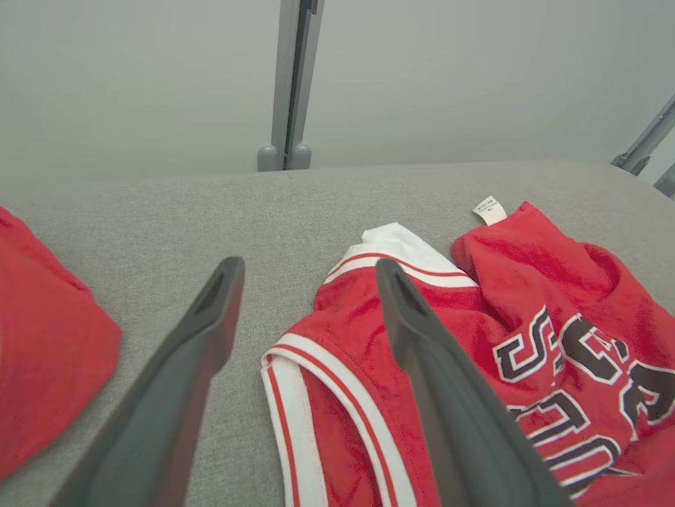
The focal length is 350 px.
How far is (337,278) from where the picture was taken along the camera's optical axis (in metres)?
0.244

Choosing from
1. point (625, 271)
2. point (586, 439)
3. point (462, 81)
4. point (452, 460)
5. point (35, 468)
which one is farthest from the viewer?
point (462, 81)

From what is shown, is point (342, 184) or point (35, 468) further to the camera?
point (342, 184)

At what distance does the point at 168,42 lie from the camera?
47.8 centimetres

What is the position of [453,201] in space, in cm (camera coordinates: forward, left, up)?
(41.4, -13.8, 6.2)

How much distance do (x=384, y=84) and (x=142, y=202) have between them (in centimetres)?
50.2

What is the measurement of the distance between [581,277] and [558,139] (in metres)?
0.776

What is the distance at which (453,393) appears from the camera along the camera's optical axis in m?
0.065

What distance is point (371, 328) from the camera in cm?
20.9

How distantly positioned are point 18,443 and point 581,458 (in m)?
0.293

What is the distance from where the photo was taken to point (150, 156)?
59.2 centimetres

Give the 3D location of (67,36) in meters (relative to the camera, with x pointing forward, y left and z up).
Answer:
(0.429, 0.370, 0.297)

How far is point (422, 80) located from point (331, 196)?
42.8 centimetres

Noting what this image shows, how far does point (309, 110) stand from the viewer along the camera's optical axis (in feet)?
2.084

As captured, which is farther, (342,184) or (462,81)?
(462,81)

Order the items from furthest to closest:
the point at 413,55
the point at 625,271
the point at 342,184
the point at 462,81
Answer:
1. the point at 462,81
2. the point at 413,55
3. the point at 342,184
4. the point at 625,271

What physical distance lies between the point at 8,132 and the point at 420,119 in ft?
2.406

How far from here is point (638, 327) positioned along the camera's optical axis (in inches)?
10.56

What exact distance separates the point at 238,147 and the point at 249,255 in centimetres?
41.4

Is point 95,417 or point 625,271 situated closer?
point 95,417

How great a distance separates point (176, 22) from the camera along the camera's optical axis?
0.464 m

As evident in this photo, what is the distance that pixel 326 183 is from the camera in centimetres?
40.6

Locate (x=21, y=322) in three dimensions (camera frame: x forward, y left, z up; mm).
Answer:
(157, 155, -34)
